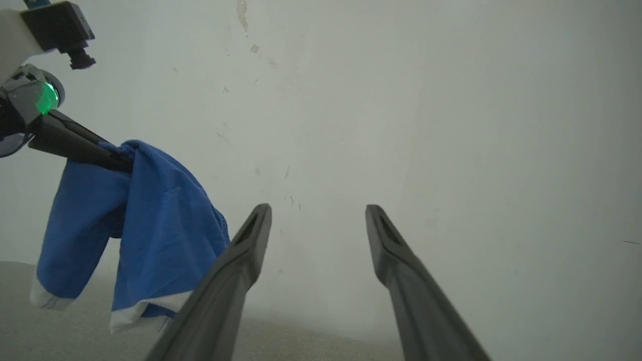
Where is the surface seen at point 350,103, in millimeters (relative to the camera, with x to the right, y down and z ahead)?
(59, -145, 468)

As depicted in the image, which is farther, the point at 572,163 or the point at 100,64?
the point at 100,64

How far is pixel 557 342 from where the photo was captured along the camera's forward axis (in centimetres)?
45.9

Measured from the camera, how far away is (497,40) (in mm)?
426

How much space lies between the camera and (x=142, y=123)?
52.5cm

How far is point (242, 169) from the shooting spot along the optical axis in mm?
509

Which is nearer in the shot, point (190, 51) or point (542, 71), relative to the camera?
point (542, 71)

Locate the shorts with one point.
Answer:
(146, 226)

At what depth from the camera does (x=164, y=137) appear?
52.2cm

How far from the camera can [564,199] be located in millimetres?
436

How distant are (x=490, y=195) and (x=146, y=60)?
0.742m

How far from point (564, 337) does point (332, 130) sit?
0.613 m

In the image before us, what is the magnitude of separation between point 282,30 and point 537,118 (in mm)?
499

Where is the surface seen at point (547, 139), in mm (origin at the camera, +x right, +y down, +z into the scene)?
(413, -73, 431)

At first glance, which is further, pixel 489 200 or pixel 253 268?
pixel 489 200

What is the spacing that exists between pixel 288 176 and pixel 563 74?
0.536 meters

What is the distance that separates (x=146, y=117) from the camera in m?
0.523

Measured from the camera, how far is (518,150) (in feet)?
1.441
